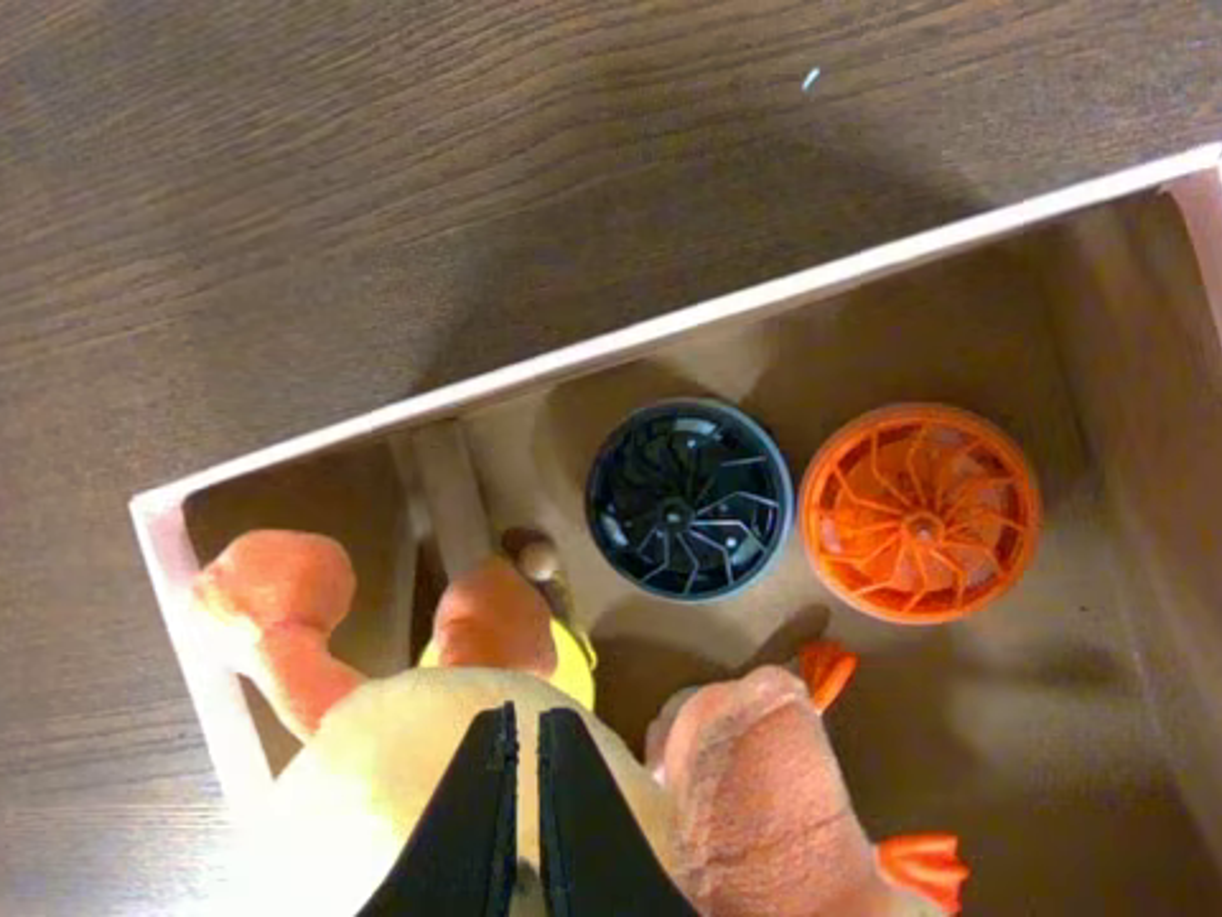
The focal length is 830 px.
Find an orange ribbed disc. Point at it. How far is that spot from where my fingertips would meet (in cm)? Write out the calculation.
Where the fingertips would meet: pixel (530, 753), depth ≈ 9.5 cm
Orange ribbed disc: pixel (922, 510), depth ≈ 18.6 cm
Forward = object depth − fingertip depth = 18.6 − 9.5 = 9.1 cm
Right of the fingertips ≈ 8.8 cm
Down from the fingertips ≈ -2.2 cm
Distance = √(forward² + right² + down²) = √(9.1² + 8.8² + (-2.2)²) = 12.8 cm
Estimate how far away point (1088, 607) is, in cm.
20.1
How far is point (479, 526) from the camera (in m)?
0.253
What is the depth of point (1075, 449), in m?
0.197
